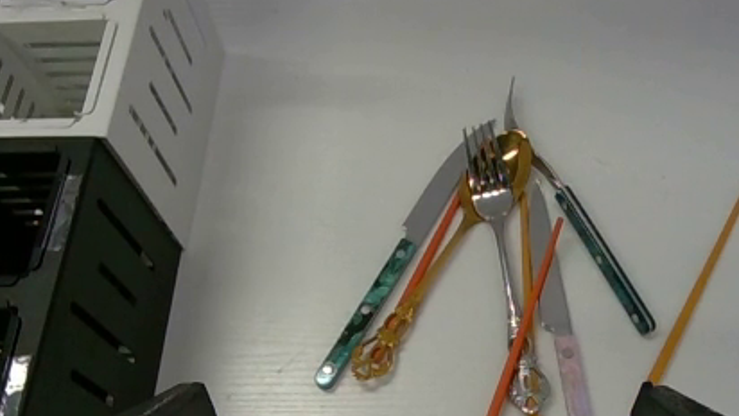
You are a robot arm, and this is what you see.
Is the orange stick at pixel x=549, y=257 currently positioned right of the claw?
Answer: yes
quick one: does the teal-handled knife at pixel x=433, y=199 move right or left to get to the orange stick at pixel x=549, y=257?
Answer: right
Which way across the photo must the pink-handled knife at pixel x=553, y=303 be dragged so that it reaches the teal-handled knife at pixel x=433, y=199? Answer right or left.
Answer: left
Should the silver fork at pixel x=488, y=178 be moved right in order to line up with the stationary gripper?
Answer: no
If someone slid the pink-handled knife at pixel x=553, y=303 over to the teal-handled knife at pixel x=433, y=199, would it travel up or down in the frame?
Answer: up
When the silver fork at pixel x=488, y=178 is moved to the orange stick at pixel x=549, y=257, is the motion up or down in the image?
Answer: down
